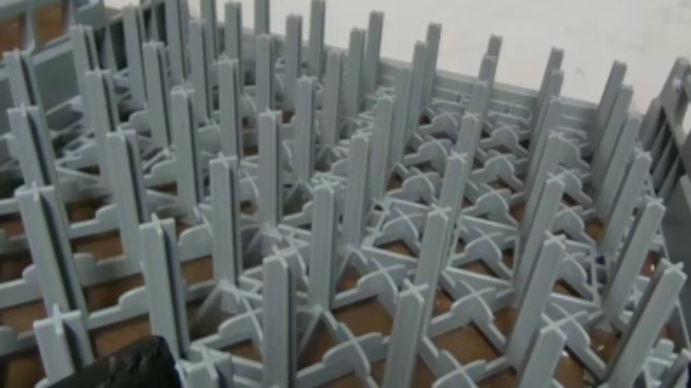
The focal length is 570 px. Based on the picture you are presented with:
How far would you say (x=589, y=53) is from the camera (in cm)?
53.7

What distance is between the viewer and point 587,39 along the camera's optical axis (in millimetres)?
532

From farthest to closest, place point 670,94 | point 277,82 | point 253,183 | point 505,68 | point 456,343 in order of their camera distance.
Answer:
point 505,68, point 277,82, point 670,94, point 253,183, point 456,343

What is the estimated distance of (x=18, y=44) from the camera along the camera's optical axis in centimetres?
42.9

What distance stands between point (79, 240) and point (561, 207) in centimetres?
31.7

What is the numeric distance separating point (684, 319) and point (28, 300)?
0.362 metres

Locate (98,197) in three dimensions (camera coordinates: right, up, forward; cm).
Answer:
(-15.7, -0.2, 39.0)

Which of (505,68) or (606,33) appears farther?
(505,68)

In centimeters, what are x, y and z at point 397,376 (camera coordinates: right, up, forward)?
(2.2, -7.4, 23.2)

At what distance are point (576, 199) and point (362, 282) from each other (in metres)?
0.195

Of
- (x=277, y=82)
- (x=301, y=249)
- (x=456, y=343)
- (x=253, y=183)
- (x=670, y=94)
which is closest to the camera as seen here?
(x=456, y=343)

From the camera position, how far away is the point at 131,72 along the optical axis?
19.90 inches

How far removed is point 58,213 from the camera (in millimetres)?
264

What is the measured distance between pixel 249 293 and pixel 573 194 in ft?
0.827

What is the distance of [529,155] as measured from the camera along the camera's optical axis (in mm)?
463

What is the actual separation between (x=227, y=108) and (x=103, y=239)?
0.129m

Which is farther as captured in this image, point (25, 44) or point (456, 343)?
point (25, 44)

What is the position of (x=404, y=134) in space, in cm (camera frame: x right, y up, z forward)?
(4.9, 4.8, 45.4)

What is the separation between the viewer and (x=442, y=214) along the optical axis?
0.250m

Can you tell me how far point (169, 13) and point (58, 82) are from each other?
126mm

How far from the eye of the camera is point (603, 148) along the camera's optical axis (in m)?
0.436

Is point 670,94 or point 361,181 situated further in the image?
point 670,94

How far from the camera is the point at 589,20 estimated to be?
0.522m
